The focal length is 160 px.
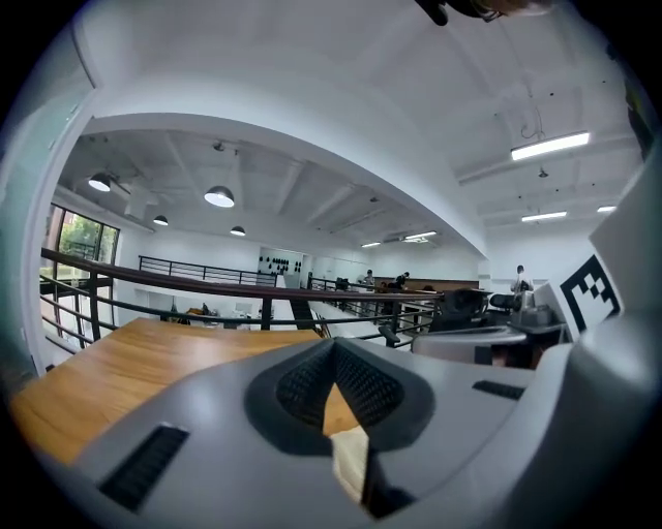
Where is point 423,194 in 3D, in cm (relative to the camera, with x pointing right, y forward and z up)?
(130.6, 190.2, 96.5)

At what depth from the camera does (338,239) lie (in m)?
7.641

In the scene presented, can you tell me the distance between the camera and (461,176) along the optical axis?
8.703 feet

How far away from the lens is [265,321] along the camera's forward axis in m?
0.964

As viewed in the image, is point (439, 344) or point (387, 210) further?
point (387, 210)

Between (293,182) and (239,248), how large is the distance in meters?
3.418

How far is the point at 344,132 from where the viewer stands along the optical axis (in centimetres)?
129.5

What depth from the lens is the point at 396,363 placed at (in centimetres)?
6.7

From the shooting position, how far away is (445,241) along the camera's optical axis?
5.202 meters

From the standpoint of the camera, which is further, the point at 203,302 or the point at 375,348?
the point at 203,302

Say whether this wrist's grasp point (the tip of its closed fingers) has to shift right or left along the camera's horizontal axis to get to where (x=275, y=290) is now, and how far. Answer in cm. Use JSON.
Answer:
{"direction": "left", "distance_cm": 37.4}

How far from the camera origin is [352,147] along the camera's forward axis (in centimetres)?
131.4

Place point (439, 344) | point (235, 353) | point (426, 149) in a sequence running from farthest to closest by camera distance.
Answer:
1. point (426, 149)
2. point (235, 353)
3. point (439, 344)

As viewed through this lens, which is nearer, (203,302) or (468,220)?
(468,220)

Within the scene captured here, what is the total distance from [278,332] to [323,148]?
1429 mm

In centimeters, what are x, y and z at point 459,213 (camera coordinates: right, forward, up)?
(273.6, 266.9, 105.9)

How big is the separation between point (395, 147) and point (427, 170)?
830mm

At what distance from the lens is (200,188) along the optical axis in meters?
3.815

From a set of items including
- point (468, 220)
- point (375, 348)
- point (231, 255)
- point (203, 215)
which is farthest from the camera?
point (231, 255)

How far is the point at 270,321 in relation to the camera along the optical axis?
984 mm

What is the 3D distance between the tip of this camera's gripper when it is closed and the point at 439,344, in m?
0.093

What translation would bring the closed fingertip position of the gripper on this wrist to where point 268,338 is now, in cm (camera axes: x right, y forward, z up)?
(-32.4, 60.6, -33.0)

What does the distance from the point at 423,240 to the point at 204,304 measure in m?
8.405

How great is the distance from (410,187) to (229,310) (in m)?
6.260

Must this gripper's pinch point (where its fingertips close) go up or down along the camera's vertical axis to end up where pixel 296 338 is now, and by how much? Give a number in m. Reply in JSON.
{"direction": "down", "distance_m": 0.350}

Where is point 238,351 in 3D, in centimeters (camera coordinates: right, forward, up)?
(-37.1, 52.4, -35.8)

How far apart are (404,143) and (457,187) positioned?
2.019 meters
